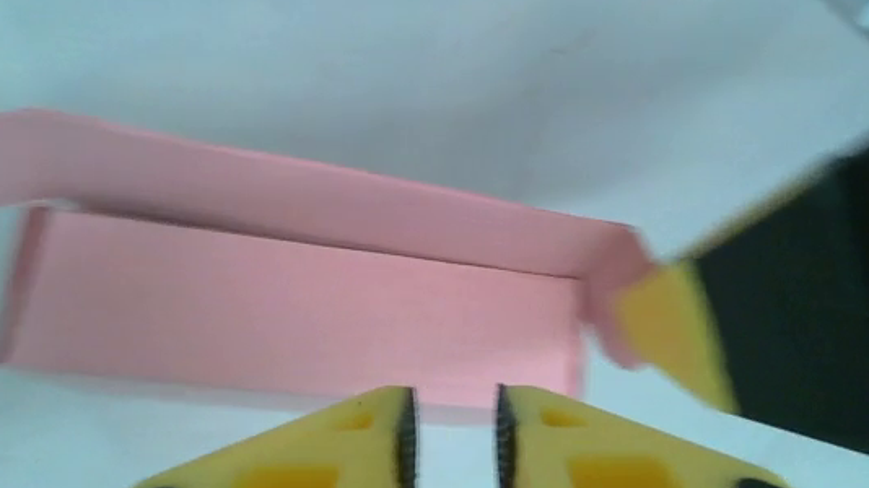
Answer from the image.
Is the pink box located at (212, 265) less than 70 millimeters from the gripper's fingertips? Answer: no
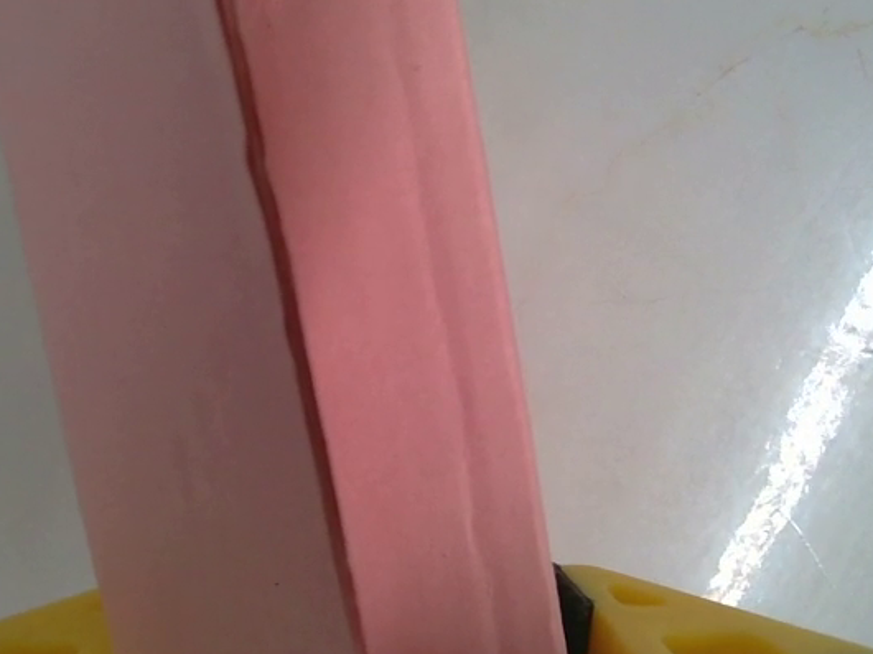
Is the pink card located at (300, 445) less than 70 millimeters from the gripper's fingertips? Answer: yes
